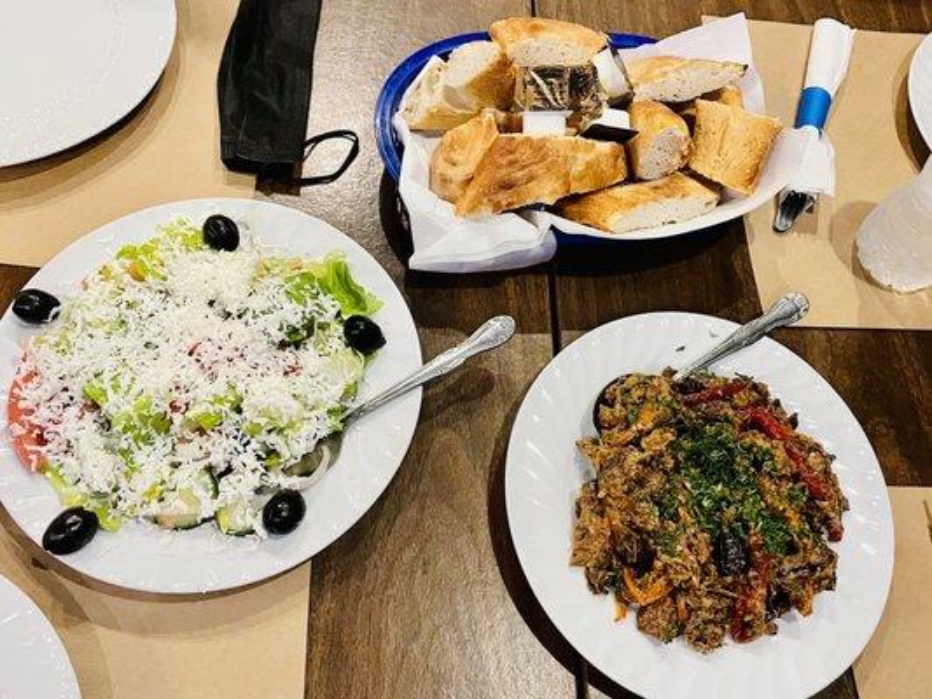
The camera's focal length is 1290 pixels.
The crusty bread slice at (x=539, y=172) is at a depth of 84.9 centimetres.
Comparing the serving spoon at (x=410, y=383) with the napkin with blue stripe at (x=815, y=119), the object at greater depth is the napkin with blue stripe.
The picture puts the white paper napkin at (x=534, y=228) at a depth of 85.9 centimetres.
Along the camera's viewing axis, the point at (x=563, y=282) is 91.3 centimetres out.
